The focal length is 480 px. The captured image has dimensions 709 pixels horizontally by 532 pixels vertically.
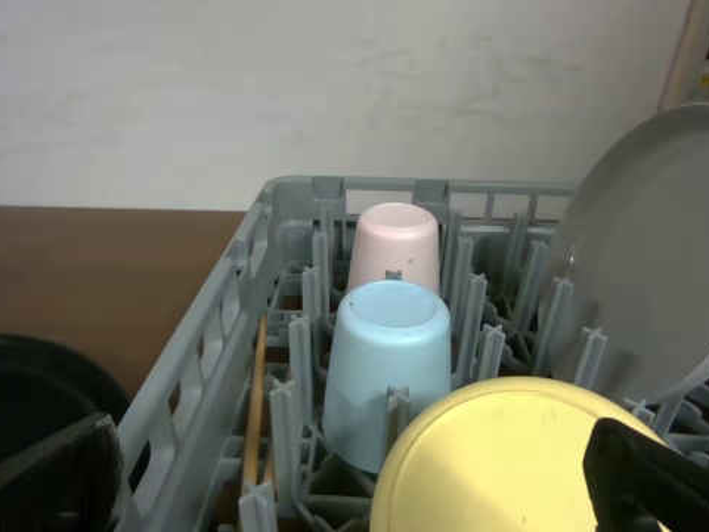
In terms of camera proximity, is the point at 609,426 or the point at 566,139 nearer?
the point at 609,426

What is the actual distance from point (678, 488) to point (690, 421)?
30.1 centimetres

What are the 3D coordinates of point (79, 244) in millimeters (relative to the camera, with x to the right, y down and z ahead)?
(-318, -25, 544)

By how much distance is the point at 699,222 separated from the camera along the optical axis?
26.6 cm

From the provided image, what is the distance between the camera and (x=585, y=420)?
0.618 feet

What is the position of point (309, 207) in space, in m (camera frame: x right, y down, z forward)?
(-0.043, -0.055, 0.454)

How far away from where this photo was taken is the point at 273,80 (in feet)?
1.810

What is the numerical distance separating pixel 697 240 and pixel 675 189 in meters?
0.040

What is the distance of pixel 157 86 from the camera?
0.559 metres

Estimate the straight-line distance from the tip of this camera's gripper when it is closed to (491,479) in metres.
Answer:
0.112

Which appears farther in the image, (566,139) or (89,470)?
(566,139)

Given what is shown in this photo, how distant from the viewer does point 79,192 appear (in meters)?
0.631

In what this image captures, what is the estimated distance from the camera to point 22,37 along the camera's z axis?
1.767 feet

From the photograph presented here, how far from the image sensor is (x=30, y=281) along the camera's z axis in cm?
47.2

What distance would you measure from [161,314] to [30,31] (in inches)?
15.16

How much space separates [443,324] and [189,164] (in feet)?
1.532

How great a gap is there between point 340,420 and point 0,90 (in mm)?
598

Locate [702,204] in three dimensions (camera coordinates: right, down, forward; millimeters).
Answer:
(193, -34, 268)

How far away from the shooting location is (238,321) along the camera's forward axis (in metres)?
0.317

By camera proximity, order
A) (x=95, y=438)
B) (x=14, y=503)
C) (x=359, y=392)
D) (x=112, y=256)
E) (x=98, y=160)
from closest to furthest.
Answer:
(x=14, y=503), (x=95, y=438), (x=359, y=392), (x=112, y=256), (x=98, y=160)

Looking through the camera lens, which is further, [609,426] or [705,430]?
[705,430]

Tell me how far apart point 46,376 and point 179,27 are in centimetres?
39.3

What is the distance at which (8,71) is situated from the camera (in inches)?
21.94

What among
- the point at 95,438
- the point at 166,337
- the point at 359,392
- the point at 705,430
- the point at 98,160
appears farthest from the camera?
the point at 98,160

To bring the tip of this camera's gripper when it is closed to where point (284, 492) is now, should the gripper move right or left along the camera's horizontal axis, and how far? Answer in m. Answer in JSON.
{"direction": "left", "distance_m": 0.035}

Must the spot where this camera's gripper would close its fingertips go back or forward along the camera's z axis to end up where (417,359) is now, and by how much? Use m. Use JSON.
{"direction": "forward", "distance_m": 0.144}

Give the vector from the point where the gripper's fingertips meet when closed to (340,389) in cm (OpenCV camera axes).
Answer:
(-0.6, 3.2, 16.5)
